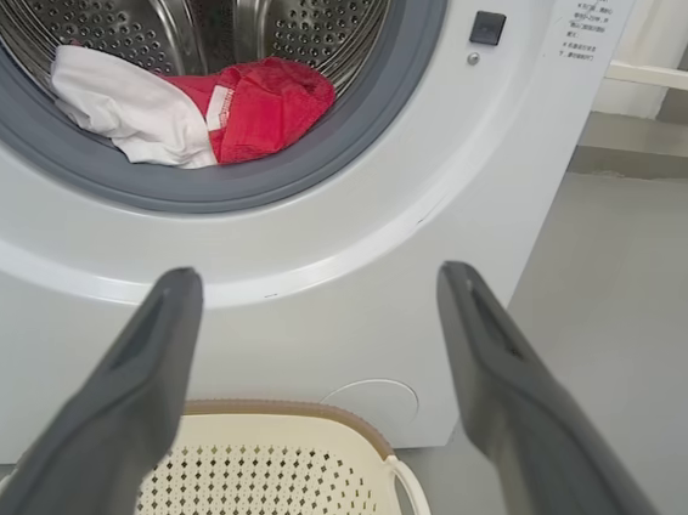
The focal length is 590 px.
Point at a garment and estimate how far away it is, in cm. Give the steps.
Location: (124, 105)
Opposite edges: (112, 141), (156, 75)
Span in the image = √((156 − 112)² + (141 − 75)²) = 79 px
Real span ≈ 5.7 cm
Depth = focal length × real span ÷ span in the image = 590 × 5.7 ÷ 79 = 42.6 cm
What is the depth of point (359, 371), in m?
0.540
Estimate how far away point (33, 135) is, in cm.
39.8
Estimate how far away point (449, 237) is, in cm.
46.7
